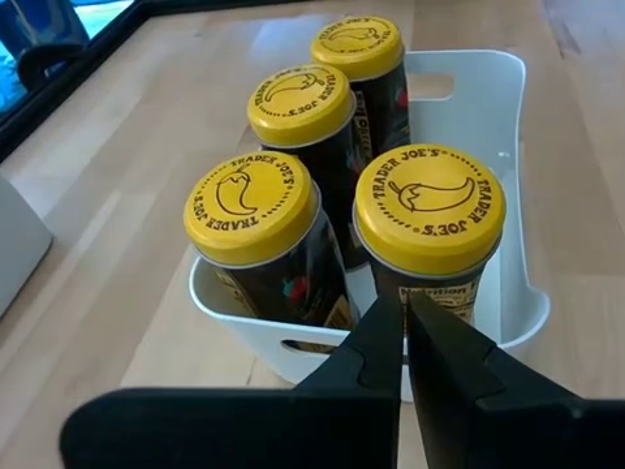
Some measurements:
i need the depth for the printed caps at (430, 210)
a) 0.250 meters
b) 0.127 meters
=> b)
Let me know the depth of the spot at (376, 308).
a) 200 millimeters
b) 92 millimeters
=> b)
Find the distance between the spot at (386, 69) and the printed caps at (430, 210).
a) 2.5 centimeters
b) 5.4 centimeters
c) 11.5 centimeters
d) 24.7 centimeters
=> c)
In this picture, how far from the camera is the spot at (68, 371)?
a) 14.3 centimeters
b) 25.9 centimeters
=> b)
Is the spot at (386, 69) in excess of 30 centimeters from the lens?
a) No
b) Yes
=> a)
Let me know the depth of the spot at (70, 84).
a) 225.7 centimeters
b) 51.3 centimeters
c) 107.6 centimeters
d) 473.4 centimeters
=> b)
